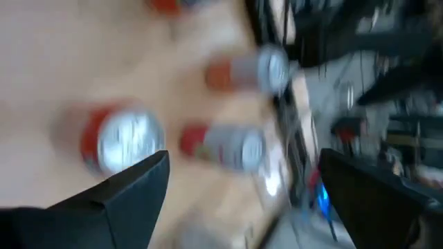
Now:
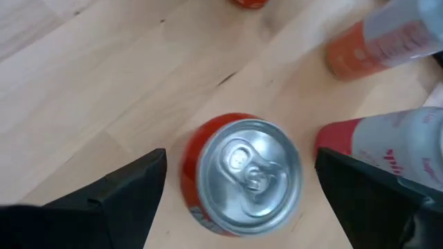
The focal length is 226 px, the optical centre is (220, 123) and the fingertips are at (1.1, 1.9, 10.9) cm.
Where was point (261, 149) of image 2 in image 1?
[142, 128]
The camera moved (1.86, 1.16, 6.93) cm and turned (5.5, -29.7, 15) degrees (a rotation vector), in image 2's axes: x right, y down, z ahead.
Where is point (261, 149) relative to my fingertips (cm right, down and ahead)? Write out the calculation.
In image 1: (142, 128)
Lens distortion: small
Without the rotation = (142, 128) rotated by (-5.5, 29.7, -15) degrees = (268, 154)
Shift in x = 268 - 261 = 7 px, too small to triangulate
Depth ≈ 10.6 cm
Right of the camera = (x - centre x) · depth / focal length = (261 - 220) · 10.6 / 226 = 1.9 cm
Down from the camera = (y - centre y) · depth / focal length = (149 - 123) · 10.6 / 226 = 1.2 cm
From the fingertips = (right, down, depth) - fingertips = (1.9, 1.2, 10.6) - (1.1, 1.9, 10.9) = (0.8, -0.7, -0.3) cm
Between the fingers? yes
